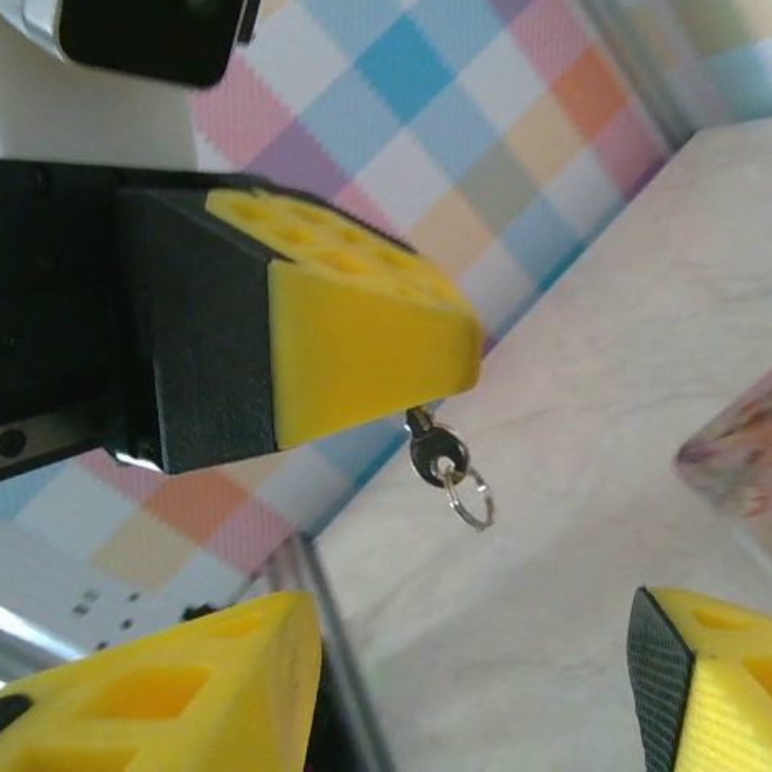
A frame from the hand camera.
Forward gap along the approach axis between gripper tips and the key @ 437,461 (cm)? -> approx. 5.0 cm
